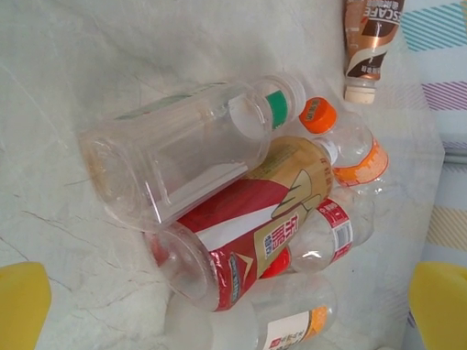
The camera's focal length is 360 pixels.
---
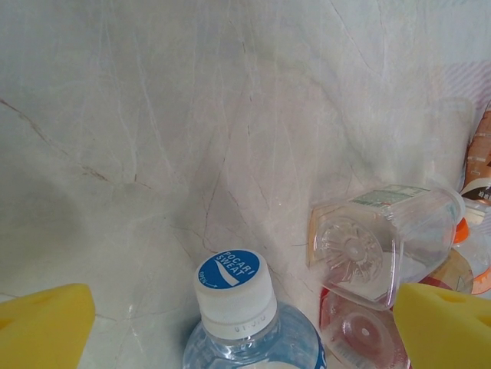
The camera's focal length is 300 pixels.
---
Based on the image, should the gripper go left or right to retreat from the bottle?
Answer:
Left.
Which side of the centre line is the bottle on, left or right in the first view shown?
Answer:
Left.
